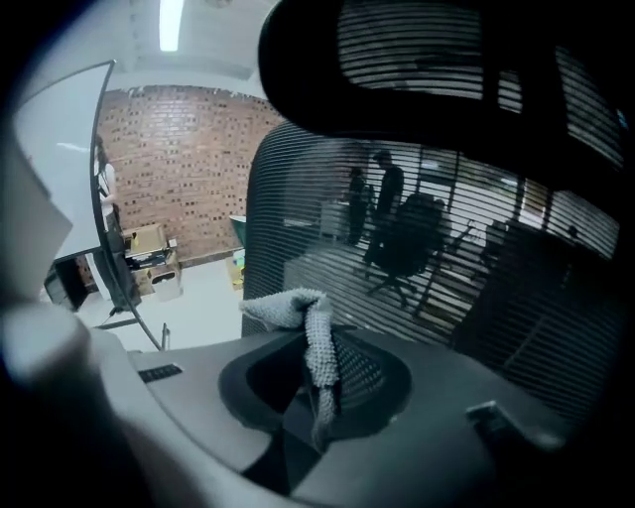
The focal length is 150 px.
- How far is the point at (238, 235) to the point at (244, 182) in feet?
- About 2.6 ft apart.
- How far is the point at (201, 296) to the point at (256, 257) in feet?
- About 5.5 ft apart.
- How far is the point at (192, 234) to the point at (263, 136) in feet?
- About 5.7 ft apart.
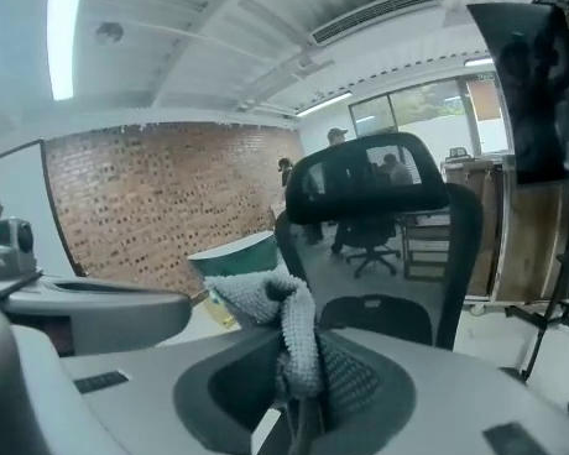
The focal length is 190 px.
- How far is the point at (135, 233) to the point at (360, 68) in feet?
- About 13.9 ft apart.
- How far is the point at (167, 257) to the point at (250, 73) in feet?
- About 8.9 ft apart.
- How far is the point at (385, 108) to the point at (464, 233) in feet?
- About 14.4 ft apart.
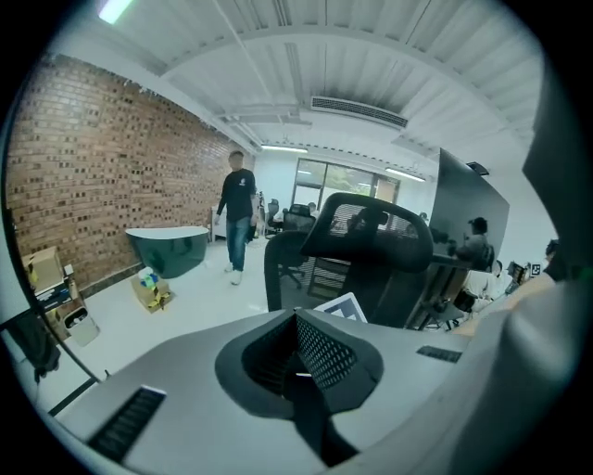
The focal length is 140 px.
- How far is the point at (371, 160) to the headrest @ (372, 219) in feet?
- About 14.1 ft apart.
- How far is the point at (348, 249) to the point at (300, 220) in feet?
- About 6.0 ft apart.
- How far is the point at (215, 298) to the point at (191, 298) in feet?
- About 0.9 ft apart.
